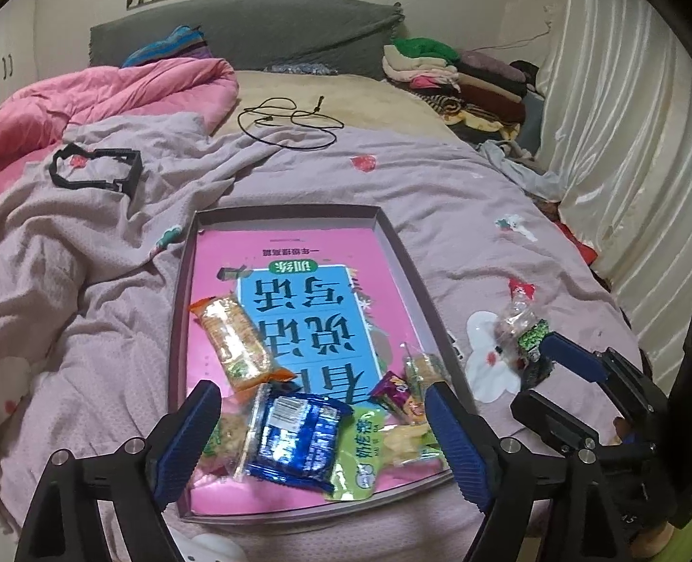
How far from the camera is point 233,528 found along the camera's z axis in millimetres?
134

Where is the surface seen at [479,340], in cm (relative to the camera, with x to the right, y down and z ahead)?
(13.9, 5.9, 27.8)

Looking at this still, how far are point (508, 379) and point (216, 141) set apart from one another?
0.568 meters

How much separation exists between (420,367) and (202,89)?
87.7cm

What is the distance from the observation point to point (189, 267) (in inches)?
10.05

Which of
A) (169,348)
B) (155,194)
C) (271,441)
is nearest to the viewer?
(271,441)

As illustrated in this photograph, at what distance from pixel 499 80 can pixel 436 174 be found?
151.8 cm

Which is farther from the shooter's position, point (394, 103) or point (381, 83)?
point (381, 83)

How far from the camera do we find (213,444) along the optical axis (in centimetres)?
14.0

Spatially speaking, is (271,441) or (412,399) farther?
(412,399)

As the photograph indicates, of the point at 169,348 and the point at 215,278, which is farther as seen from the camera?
the point at 215,278

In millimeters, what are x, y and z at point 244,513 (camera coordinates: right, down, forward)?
(-64, 149, 138)

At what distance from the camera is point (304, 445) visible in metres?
0.163

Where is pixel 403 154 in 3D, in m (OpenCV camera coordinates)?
(0.123, -0.264, 0.568)

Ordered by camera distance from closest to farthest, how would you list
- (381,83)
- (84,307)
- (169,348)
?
(169,348), (84,307), (381,83)

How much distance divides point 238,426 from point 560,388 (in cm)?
32.6

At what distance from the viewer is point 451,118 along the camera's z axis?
139.1cm

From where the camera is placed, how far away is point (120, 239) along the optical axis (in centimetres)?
25.4

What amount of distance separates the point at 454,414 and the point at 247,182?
399mm

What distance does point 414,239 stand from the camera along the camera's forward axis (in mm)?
368

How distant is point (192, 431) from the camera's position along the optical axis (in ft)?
0.248

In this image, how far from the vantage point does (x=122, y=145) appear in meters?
0.324

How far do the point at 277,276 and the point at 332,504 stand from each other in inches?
8.22
